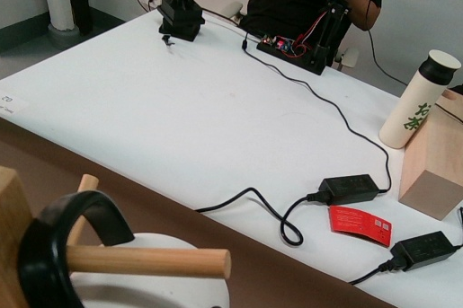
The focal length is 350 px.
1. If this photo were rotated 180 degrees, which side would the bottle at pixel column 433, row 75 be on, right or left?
left
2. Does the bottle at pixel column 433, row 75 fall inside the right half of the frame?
yes
